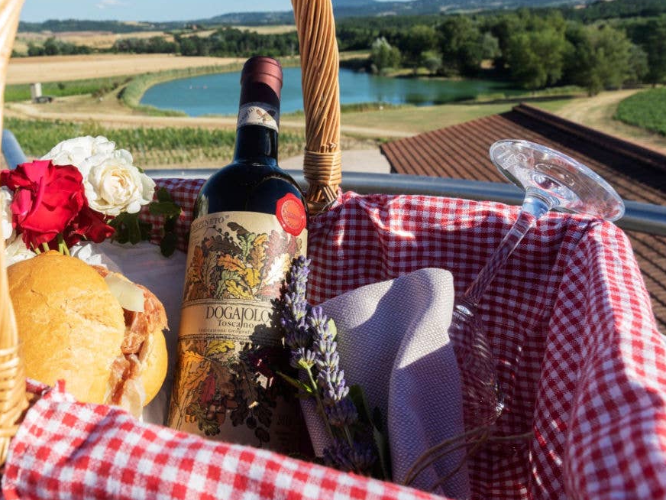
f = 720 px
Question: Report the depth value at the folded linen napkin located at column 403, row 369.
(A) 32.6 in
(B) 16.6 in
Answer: B

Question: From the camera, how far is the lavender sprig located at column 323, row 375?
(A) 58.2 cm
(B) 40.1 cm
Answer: B

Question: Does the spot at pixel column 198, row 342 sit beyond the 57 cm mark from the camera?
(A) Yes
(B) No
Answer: B

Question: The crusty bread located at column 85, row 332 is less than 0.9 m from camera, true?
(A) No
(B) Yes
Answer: B

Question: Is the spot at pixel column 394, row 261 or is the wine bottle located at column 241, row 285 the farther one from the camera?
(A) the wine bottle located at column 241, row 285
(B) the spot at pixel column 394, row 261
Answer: B

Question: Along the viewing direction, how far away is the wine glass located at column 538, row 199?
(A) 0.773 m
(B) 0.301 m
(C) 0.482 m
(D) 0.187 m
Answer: C

